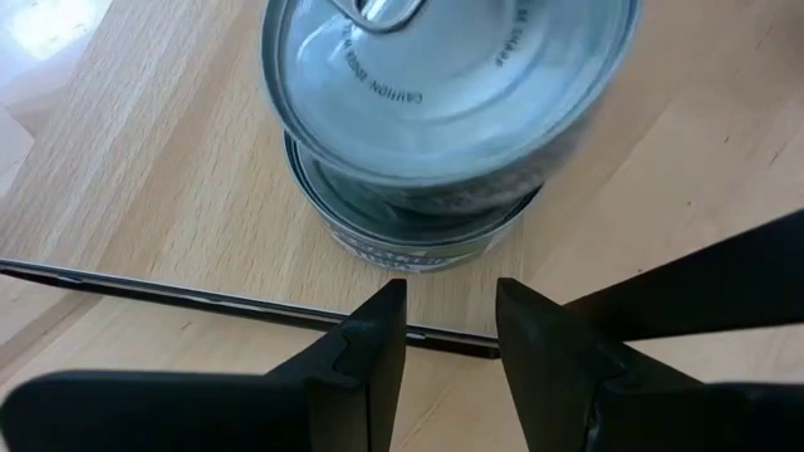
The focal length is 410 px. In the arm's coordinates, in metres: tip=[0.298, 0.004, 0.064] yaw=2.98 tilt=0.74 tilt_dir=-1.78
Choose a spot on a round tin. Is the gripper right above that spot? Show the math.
Round tin: pixel (406, 240)
Where the gripper would land: (423, 339)
Offset right in the picture ≈ -0.009 m
Offset up in the picture ≈ 0.024 m
Picture right, in the arm's axes = (cos(yaw), sin(yaw)) = (cos(2.98), sin(2.98)) = (-0.987, 0.161)
Picture up, in the arm's axes = (-sin(yaw), cos(yaw)) = (-0.161, -0.987)
Move = offset right * picture right + offset up * picture up = -0.009 * (-0.987, 0.161) + 0.024 * (-0.161, -0.987) = (0.005, -0.025) m
Goal = tip + move = (0.298, 0.004) + (0.005, -0.025) = (0.303, -0.021) m
Length of the move = sqrt(0.005^2 + (-0.025)^2) = 0.025 m
Lined up (within 0.02 m)? 0.025 >= 0.02, so no
